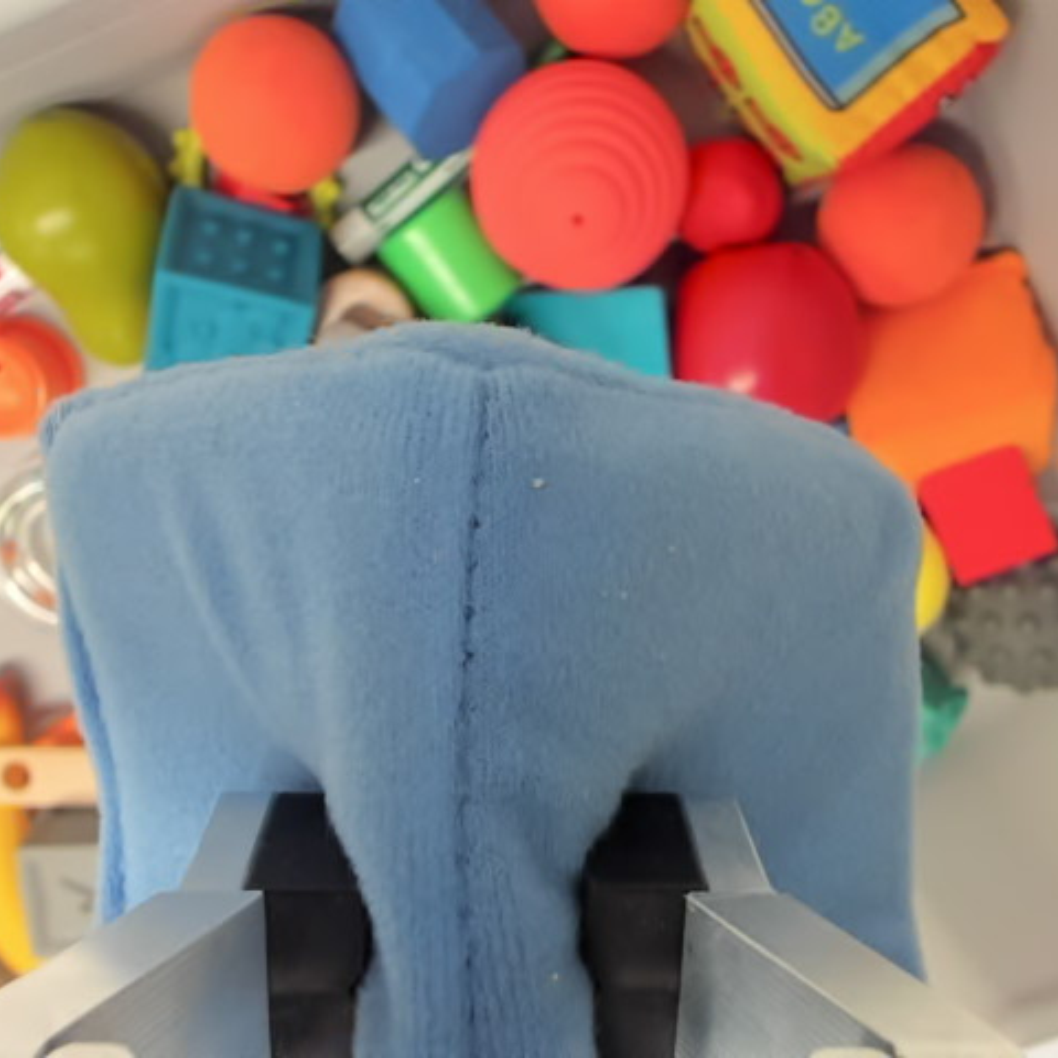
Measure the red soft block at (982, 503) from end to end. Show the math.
Real size ~ 4.8 cm
Endpoints: (965, 462), (1010, 570)
Size in pixels = sqrt((1010 - 965)**2 + (570 - 462)**2) = 117 px
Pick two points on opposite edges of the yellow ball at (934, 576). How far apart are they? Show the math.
Real size ~ 3.6 cm
Endpoints: (927, 629), (939, 544)
Size in pixels = sqrt((939 - 927)**2 + (629 - 544)**2) = 86 px
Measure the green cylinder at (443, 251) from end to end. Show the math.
Real size ~ 4.8 cm
Endpoints: (415, 216), (493, 314)
Size in pixels = sqrt((493 - 415)**2 + (314 - 216)**2) = 125 px
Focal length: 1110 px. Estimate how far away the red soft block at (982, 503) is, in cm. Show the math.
Distance = focal length * real size / size in pixels = 1110 * 4.8 / 117 = 45.5 cm
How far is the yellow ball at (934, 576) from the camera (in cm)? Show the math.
Distance = focal length * real size / size in pixels = 1110 * 3.6 / 86 = 46.5 cm
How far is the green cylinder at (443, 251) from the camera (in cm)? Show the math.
Distance = focal length * real size / size in pixels = 1110 * 4.8 / 125 = 42.6 cm
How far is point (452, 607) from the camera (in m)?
0.101
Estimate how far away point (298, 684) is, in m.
0.106
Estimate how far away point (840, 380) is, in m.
0.425
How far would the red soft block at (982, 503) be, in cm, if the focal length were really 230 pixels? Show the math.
Distance = focal length * real size / size in pixels = 230 * 4.8 / 117 = 9.4 cm
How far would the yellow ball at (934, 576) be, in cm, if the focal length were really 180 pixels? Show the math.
Distance = focal length * real size / size in pixels = 180 * 3.6 / 86 = 7.5 cm
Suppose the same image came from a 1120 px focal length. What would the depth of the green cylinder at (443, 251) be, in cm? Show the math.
Distance = focal length * real size / size in pixels = 1120 * 4.8 / 125 = 43.0 cm
